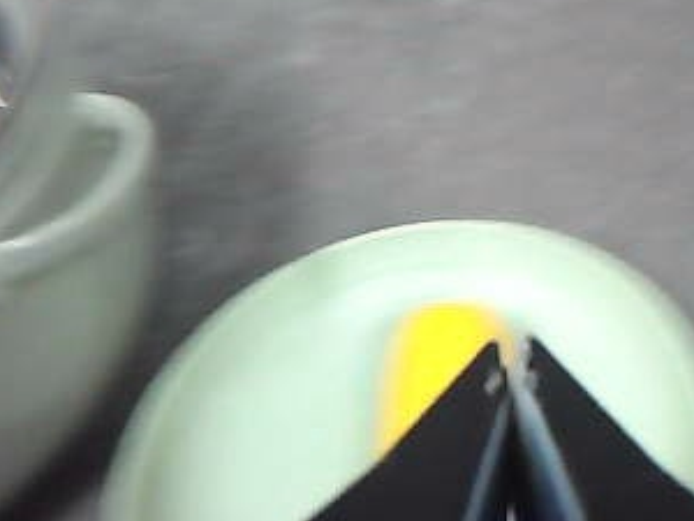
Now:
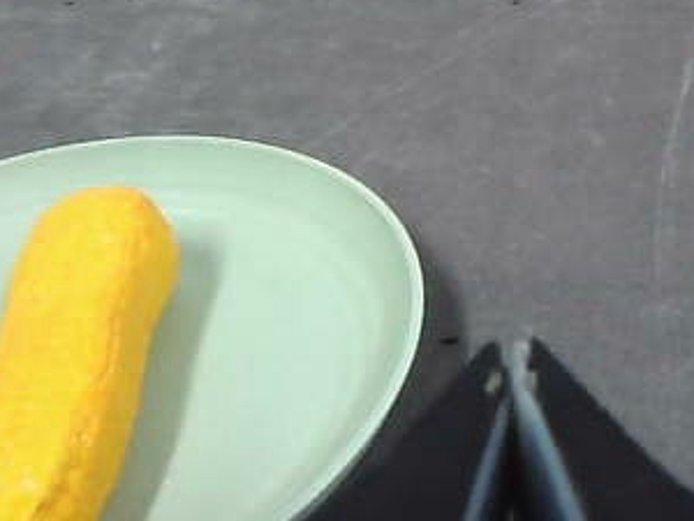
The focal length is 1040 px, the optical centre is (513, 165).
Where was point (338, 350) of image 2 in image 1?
hidden
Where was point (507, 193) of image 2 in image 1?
out of view
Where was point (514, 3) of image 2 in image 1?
out of view
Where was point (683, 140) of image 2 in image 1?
out of view
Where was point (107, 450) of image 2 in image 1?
out of view
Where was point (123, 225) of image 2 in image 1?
hidden
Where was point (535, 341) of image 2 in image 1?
out of view
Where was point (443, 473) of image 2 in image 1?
on the gripper
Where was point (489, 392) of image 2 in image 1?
on the gripper
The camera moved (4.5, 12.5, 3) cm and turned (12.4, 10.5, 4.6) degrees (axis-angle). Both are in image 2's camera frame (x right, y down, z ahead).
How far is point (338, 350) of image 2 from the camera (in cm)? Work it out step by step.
Same point in image 1: hidden, so can't triangulate
Estimated depth ≈ 30.4 cm
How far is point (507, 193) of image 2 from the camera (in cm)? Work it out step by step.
Same point in image 1: out of view, so can't triangulate
Estimated depth ≈ 37.6 cm
